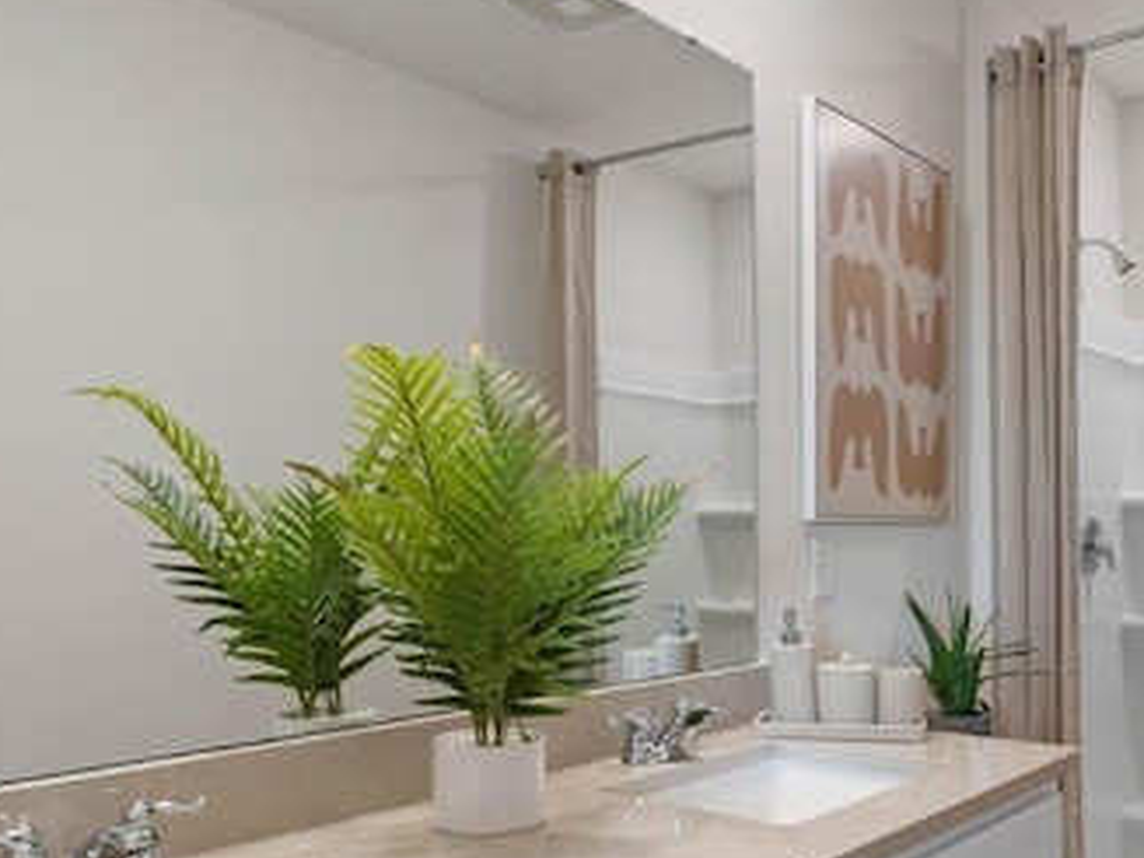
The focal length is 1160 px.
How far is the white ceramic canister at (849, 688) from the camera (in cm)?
192.1
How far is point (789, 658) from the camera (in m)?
1.980
